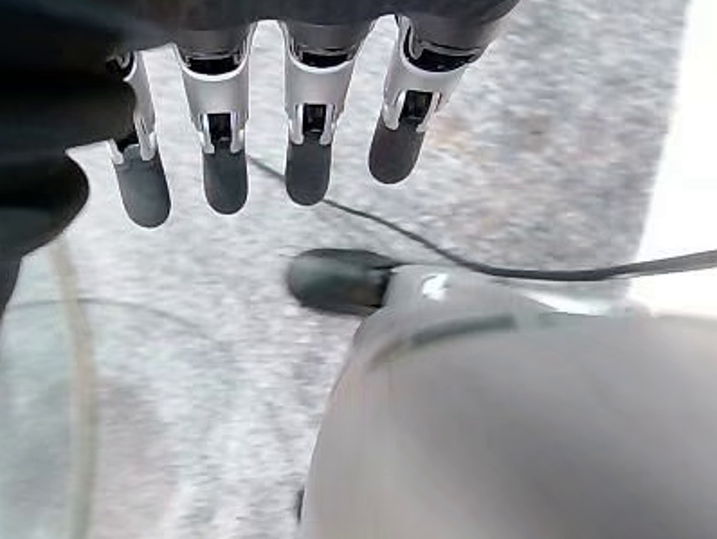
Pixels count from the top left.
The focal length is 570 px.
viewer distance to the spot at pixel [305, 83]: 14.4 cm
viewer distance to the spot at pixel [6, 523]: 62.4 cm
viewer distance to the spot at pixel [570, 437]: 12.6 cm
viewer distance to the spot at pixel [575, 500]: 14.3 cm
